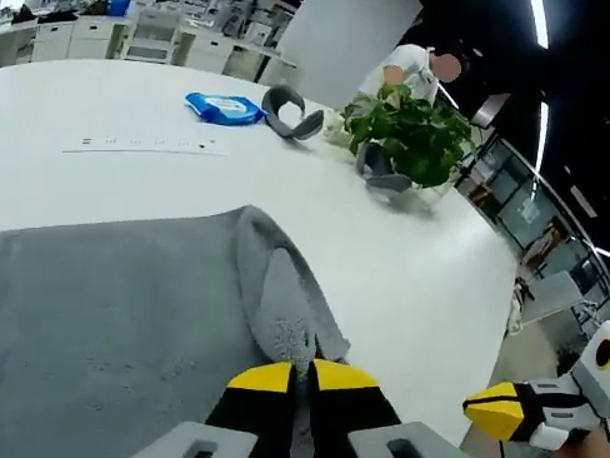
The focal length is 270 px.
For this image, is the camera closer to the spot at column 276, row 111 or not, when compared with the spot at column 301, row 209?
No
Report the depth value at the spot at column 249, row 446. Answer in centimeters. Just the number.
5
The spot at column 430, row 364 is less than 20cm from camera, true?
No
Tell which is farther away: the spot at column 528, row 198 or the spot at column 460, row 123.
spot at column 528, row 198
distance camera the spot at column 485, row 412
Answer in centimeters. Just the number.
12
